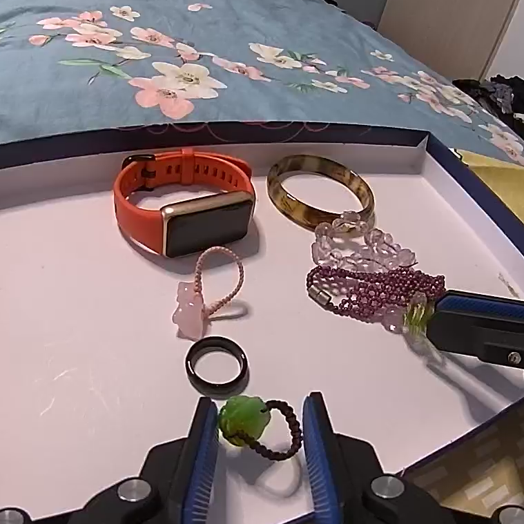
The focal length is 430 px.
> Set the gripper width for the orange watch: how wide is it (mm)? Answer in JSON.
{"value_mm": 61}
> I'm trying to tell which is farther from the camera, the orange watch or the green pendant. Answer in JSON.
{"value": "orange watch"}
